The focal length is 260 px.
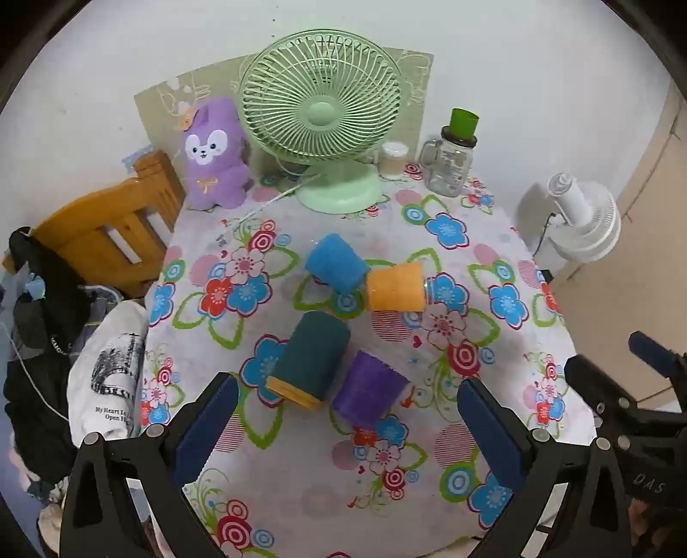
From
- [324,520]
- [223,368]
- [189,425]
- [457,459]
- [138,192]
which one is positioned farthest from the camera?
[138,192]

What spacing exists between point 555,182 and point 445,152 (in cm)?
42.7

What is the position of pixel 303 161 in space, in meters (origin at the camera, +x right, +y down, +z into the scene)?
(-0.064, -0.207, 0.355)

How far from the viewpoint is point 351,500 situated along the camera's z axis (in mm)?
247

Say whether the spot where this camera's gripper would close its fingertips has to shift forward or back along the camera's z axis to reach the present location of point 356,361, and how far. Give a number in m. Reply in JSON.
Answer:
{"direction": "forward", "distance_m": 0.152}

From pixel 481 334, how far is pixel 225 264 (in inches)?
16.79

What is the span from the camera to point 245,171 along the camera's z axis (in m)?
0.45

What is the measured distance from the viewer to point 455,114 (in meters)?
0.36

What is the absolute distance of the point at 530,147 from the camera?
533 millimetres

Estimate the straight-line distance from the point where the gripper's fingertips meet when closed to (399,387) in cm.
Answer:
16.0

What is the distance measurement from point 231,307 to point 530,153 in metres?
0.87

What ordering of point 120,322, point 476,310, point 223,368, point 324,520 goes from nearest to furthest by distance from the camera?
1. point 324,520
2. point 223,368
3. point 476,310
4. point 120,322

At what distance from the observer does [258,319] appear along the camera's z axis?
36.4cm

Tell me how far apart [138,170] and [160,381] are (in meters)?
0.44

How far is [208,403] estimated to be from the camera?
0.08 metres

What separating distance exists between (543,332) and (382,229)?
340 mm

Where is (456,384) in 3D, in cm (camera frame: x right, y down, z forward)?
(14.8, 11.4, 31.9)

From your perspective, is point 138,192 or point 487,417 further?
point 138,192

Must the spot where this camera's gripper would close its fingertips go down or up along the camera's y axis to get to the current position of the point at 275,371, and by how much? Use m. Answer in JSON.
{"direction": "down", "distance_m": 0.045}

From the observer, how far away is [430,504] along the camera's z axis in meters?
0.24

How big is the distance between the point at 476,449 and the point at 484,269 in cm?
29.4

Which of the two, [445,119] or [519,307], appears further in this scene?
[445,119]

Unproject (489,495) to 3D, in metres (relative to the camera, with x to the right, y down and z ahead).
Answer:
(0.190, 0.261, 0.237)

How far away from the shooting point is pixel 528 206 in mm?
754

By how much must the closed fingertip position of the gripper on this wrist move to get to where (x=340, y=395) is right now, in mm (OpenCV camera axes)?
(-6, 70, 141)

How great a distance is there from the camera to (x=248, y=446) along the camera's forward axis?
27.7 cm

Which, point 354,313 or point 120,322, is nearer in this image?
point 354,313
